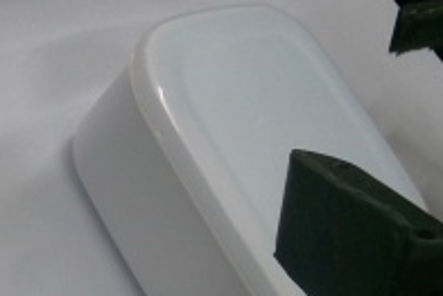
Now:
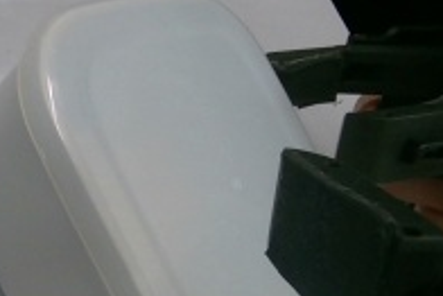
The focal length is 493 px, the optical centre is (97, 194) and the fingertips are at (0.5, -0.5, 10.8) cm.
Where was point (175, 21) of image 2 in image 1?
[245, 28]
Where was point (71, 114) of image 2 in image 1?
[173, 99]
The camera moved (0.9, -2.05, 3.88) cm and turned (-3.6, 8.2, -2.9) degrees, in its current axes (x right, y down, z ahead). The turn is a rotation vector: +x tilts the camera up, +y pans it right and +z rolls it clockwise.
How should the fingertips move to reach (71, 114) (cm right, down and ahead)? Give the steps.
In image 1: (173, 99)
Lens distortion: small
Without the rotation = (173, 99) rotated by (3.6, -8.2, 2.9) degrees = (108, 70)
Shift in y = 70 - 114 = -44 px
Pixels from centre = 70 - 194 = -124 px
Depth = (focal length * move down - pixels from centre * move ahead) / shift = (493 * (-2.05) - (-124) * 3.88) / (-44) = (-1010.65 - (-481.12)) / (-44) = -529.53 / (-44) = 12.0 cm
Right of the camera = (x - centre x) * depth / focal length = (71 - 97) * 12.0 / 493 = -0.6 cm
Down from the camera = (y - centre y) * depth / focal length = (114 - 194) * 12.0 / 493 = -1.9 cm
From the fingertips = (right, down, depth) - fingertips = (-0.6, -1.9, 12.0) - (0.5, -0.5, 10.8) = (-1.1, -1.4, 1.2) cm
Between the fingers? no
